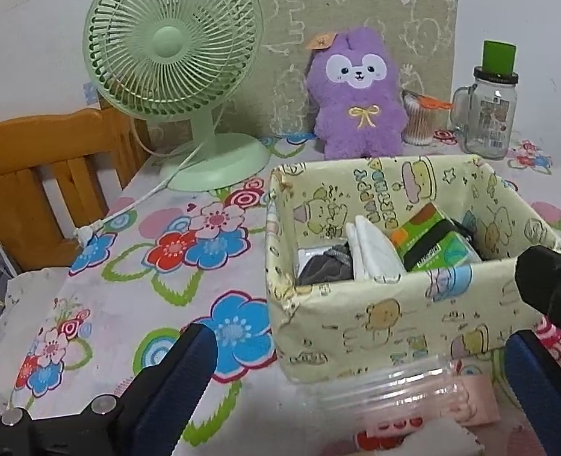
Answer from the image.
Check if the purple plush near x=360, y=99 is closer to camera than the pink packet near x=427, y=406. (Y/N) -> N
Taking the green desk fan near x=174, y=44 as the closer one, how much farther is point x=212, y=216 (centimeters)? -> About 9.6 centimetres
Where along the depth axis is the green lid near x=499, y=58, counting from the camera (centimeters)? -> About 42.8 centimetres
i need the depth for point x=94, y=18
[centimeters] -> About 33.7 centimetres
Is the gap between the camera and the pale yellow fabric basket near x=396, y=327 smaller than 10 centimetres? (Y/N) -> N
